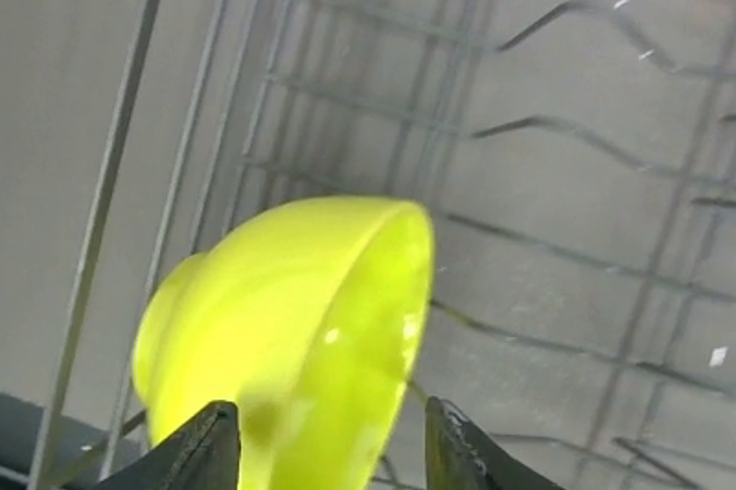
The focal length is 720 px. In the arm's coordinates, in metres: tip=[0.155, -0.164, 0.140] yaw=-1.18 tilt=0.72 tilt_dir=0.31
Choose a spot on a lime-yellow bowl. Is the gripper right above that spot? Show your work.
Lime-yellow bowl: at (297, 339)
Where the gripper would land: (311, 318)
Offset right in the picture ≈ -0.007 m
Offset up in the picture ≈ 0.015 m, after correcting for the viewing angle (in raw pixels, the point is below the landing spot)
Picture right, in the arm's axes = (cos(yaw), sin(yaw)) = (cos(-1.18), sin(-1.18)) = (0.381, -0.925)
Picture up, in the arm's axes = (-sin(yaw), cos(yaw)) = (0.925, 0.381)
Move = offset right × picture right + offset up × picture up = -0.007 × (0.381, -0.925) + 0.015 × (0.925, 0.381) = (0.011, 0.012) m
Goal = tip + move = (0.155, -0.164) + (0.011, 0.012) = (0.166, -0.152) m
Length of the move = √(0.011² + 0.012²) = 0.016 m
Lined up (within 0.02 m)? 0.016 < 0.02, so yes
